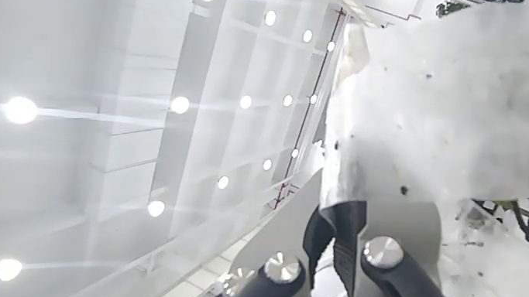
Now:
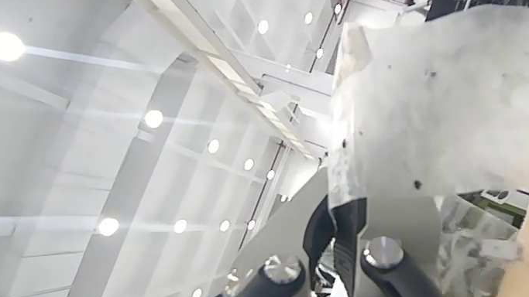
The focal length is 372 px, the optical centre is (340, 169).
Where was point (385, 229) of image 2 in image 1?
moved
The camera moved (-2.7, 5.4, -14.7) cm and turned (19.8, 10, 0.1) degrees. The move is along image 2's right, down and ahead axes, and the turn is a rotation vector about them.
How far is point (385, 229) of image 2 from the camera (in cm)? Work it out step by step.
In image 1: it moved, so can't triangulate
Depth by eye ≈ 9.6 cm
